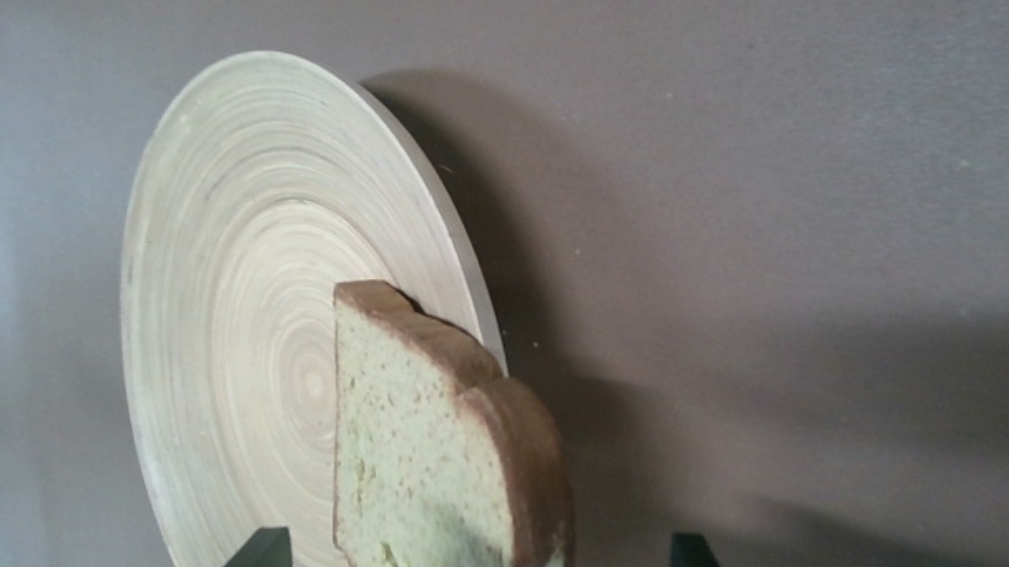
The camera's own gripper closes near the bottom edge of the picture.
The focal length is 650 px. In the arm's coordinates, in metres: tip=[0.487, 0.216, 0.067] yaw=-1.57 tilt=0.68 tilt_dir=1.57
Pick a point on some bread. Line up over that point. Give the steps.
Bread: pixel (444, 494)
Spot straight below the gripper: (494, 545)
Offset right in the picture ≈ -0.025 m
Offset up in the picture ≈ 0.006 m
Picture right, in the arm's axes = (cos(yaw), sin(yaw)) = (cos(-1.57), sin(-1.57)) = (0.001, -1.000)
Picture up, in the arm's axes = (-sin(yaw), cos(yaw)) = (1.000, 0.001)
Move = offset right * picture right + offset up * picture up = -0.025 * (0.001, -1.000) + 0.006 * (1.000, 0.001) = (0.006, 0.025) m
New position = tip + move = (0.487, 0.216) + (0.006, 0.025) = (0.493, 0.241) m
Distance to move = sqrt(0.006^2 + 0.025^2) = 0.026 m
Lined up already (within 0.02 m)? 0.026 >= 0.02, so no
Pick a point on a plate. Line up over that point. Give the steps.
Plate: pixel (245, 330)
Spot straight below the gripper: (494, 545)
Offset right in the picture ≈ -0.228 m
Offset up in the picture ≈ 0.033 m
Picture right, in the arm's axes = (cos(yaw), sin(yaw)) = (cos(-1.57), sin(-1.57)) = (0.001, -1.000)
Picture up, in the arm's axes = (-sin(yaw), cos(yaw)) = (1.000, 0.001)
Move = offset right * picture right + offset up * picture up = -0.228 * (0.001, -1.000) + 0.033 * (1.000, 0.001) = (0.033, 0.228) m
New position = tip + move = (0.487, 0.216) + (0.033, 0.228) = (0.520, 0.444) m
Distance to move = sqrt(0.033^2 + 0.228^2) = 0.230 m
Lined up already (within 0.02 m)? 0.230 >= 0.02, so no
